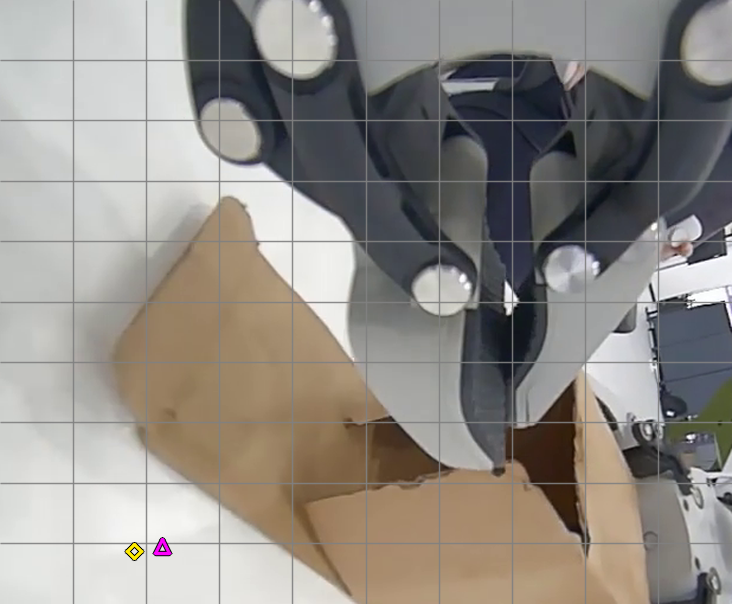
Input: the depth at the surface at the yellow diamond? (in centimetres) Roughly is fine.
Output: 12 cm.
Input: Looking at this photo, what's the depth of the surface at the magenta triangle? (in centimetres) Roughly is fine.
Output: 13 cm.
